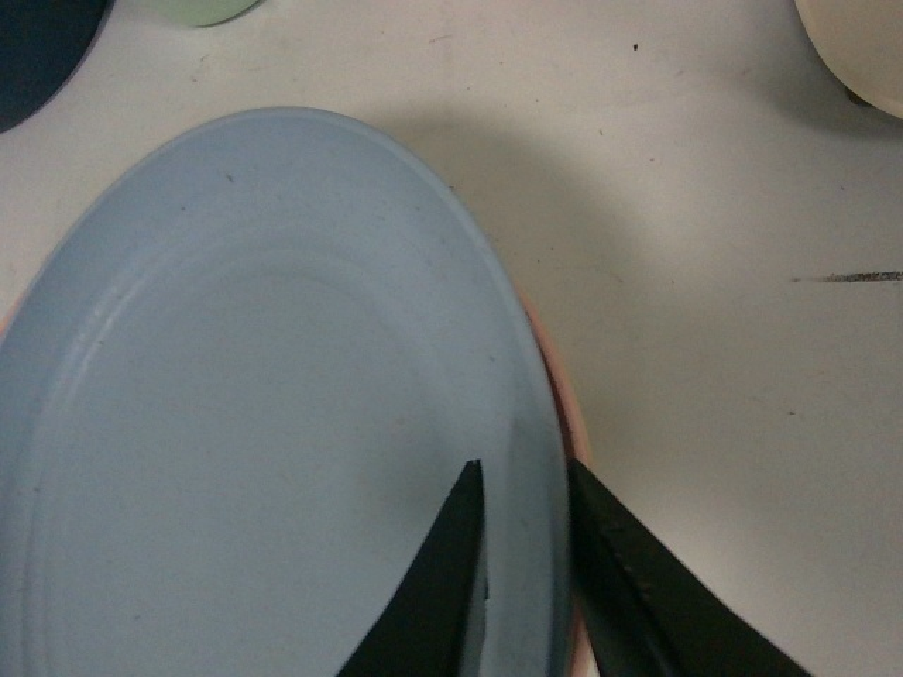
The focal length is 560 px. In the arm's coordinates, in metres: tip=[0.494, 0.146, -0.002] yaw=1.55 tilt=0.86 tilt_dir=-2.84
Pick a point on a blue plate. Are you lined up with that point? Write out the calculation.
Blue plate: pixel (254, 395)
Going straight down, the gripper lands at: (496, 471)
Error right in the picture ≈ -0.080 m
Error up in the picture ≈ 0.023 m
Picture right, in the arm's axes = (cos(yaw), sin(yaw)) = (cos(1.55), sin(1.55)) = (0.021, 1.000)
Picture up, in the arm's axes = (-sin(yaw), cos(yaw)) = (-1.000, 0.021)
Move = error right × picture right + error up × picture up = -0.080 × (0.021, 1.000) + 0.023 × (-1.000, 0.021) = (-0.025, -0.080) m
New position = tip + move = (0.494, 0.146) + (-0.025, -0.080) = (0.469, 0.066) m
Distance to move = √((-0.025)² + (-0.080)²) = 0.084 m
Lined up (within 0.02 m)? 0.084 ≥ 0.02, so no
